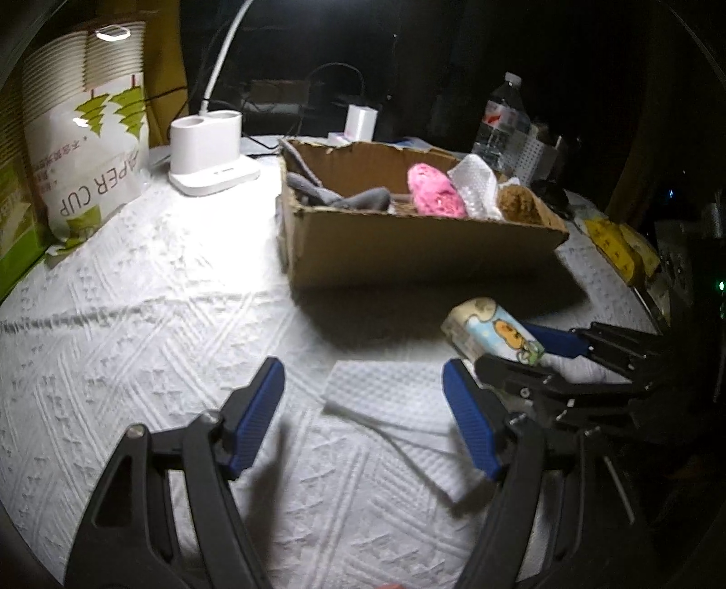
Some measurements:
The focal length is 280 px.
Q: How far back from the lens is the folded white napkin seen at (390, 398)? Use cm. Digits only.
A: 14.0
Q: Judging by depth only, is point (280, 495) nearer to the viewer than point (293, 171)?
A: Yes.
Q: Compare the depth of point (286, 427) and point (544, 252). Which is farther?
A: point (544, 252)
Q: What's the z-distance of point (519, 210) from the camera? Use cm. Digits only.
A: 21.6
